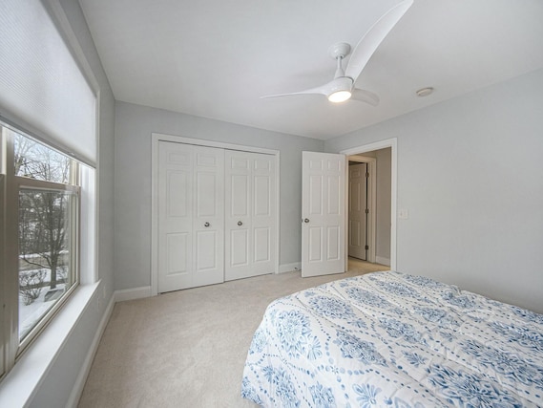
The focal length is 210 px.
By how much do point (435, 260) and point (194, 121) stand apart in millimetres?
3502

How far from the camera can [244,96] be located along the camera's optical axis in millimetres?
2345

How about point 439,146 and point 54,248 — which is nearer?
point 54,248

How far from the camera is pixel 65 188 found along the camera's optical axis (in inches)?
50.0

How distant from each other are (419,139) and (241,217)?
102 inches

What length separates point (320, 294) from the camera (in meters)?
1.43

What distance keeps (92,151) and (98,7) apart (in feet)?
2.96

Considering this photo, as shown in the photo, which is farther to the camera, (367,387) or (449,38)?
(449,38)

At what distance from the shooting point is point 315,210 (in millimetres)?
3556

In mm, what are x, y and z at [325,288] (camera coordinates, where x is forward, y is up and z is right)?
(1558, -605, 381)

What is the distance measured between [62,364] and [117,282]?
160 cm

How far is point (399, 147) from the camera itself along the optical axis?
9.83ft

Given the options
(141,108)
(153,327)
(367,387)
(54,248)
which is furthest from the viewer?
(141,108)

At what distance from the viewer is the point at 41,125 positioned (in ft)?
2.84

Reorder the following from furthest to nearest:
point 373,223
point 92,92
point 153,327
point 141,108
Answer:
1. point 373,223
2. point 141,108
3. point 153,327
4. point 92,92

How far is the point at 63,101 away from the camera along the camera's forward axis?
40.8 inches

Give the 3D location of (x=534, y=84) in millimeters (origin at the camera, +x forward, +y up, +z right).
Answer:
(2018, 1049, 2296)

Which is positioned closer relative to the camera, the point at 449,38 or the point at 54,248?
the point at 54,248

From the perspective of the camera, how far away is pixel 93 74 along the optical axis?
1430 mm

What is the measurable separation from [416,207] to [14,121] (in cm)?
350

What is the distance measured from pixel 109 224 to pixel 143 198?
20.8 inches

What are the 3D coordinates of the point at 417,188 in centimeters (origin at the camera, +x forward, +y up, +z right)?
(283, 20, 184)

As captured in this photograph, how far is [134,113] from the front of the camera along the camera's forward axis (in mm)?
2473
